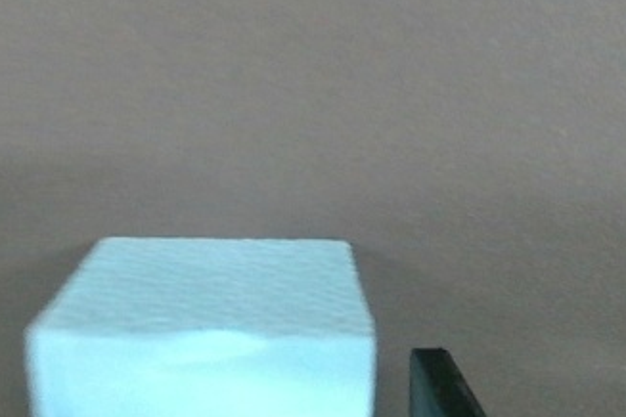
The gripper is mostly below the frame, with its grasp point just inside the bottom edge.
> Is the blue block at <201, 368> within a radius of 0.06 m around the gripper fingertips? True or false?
True.
